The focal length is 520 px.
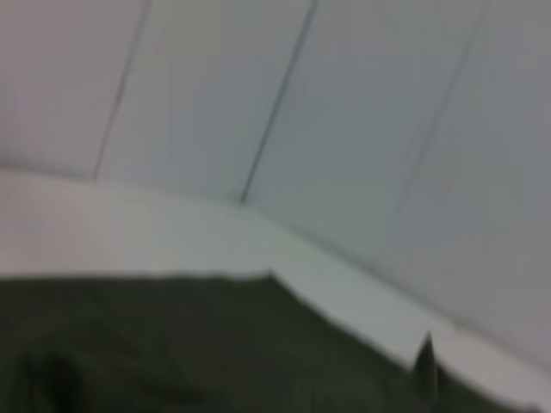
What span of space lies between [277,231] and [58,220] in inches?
18.19

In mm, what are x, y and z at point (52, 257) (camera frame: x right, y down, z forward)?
(-235, 52, 575)

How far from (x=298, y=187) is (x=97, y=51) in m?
0.478

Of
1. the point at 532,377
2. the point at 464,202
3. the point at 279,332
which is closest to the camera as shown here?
the point at 279,332

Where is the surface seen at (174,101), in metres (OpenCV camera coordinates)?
(-0.182, -0.209, 1.010)

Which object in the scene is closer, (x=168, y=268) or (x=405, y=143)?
(x=168, y=268)

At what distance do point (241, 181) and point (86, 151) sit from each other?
370 mm

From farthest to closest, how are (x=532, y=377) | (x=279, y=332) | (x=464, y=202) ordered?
1. (x=464, y=202)
2. (x=532, y=377)
3. (x=279, y=332)

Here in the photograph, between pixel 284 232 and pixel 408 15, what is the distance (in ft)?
1.548

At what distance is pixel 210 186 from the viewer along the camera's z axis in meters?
1.142

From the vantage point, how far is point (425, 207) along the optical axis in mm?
929

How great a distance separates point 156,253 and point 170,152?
394mm

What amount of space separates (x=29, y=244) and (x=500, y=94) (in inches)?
28.66

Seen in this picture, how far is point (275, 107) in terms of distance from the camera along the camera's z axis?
46.38 inches

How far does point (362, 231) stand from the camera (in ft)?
3.329

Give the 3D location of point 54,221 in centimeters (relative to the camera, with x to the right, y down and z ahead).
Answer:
(-27.7, 1.5, 68.2)

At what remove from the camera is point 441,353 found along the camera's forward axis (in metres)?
0.697

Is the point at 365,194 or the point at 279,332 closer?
the point at 279,332

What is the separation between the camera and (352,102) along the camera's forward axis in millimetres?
1049

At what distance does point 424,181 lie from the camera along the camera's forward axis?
93.4 cm

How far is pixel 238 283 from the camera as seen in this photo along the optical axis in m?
0.688

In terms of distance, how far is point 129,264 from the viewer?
628 millimetres

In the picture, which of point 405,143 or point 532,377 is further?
point 405,143
